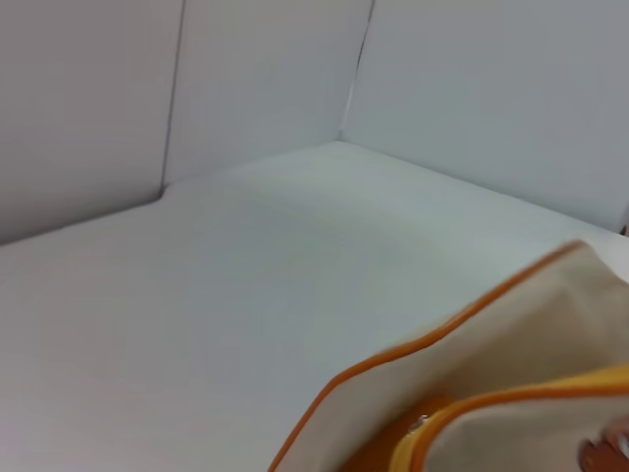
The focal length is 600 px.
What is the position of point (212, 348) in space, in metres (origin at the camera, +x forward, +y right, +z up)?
(0.369, -0.058, -0.068)

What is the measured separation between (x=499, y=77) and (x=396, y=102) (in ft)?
0.476

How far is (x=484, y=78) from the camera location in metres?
0.796

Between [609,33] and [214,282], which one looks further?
[609,33]

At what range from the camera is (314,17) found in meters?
0.702

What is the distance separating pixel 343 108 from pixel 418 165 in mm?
138

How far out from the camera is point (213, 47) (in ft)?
1.841

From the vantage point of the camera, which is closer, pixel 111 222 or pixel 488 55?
pixel 111 222

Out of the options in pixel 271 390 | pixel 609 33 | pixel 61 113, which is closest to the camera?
pixel 271 390

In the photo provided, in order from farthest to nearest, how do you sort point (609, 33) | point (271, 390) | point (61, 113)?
point (609, 33) > point (61, 113) > point (271, 390)

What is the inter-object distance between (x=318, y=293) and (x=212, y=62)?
255 millimetres

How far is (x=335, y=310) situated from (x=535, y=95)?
1.599 ft

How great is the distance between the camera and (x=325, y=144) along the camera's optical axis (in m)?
0.861

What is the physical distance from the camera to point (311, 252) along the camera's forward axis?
52.4 cm

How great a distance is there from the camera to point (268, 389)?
13.59 inches

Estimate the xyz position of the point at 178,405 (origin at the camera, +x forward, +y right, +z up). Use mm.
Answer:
(318, -68, -88)

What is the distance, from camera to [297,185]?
0.675 meters

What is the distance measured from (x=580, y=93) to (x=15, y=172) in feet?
2.111

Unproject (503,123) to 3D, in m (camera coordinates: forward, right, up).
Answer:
(0.800, 0.260, 0.153)

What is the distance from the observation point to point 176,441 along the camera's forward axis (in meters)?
0.296

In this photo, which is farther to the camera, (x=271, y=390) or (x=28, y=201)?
(x=28, y=201)

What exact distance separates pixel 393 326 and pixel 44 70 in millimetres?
303

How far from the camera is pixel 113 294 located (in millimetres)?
399
